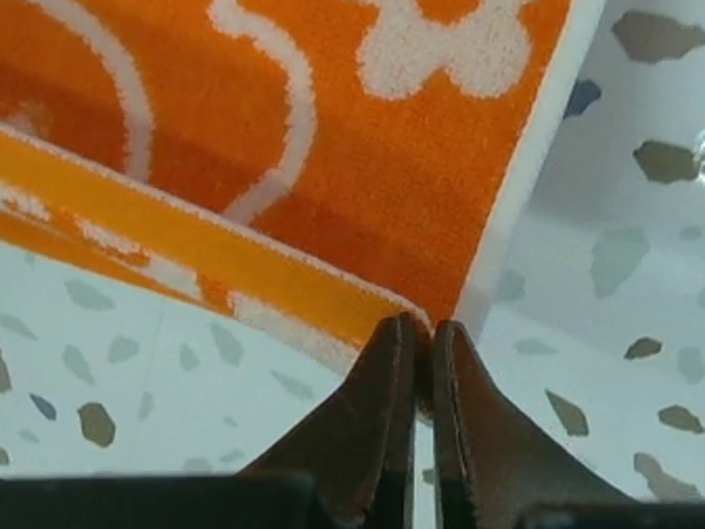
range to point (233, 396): 27.1 centimeters
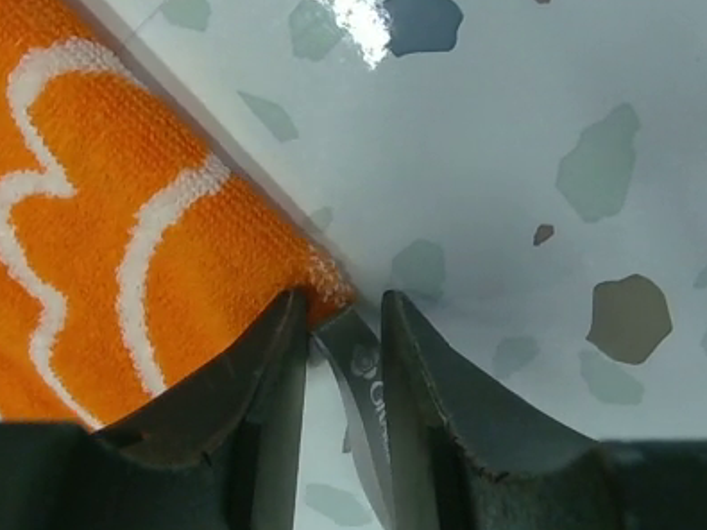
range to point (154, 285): 15.7 centimeters
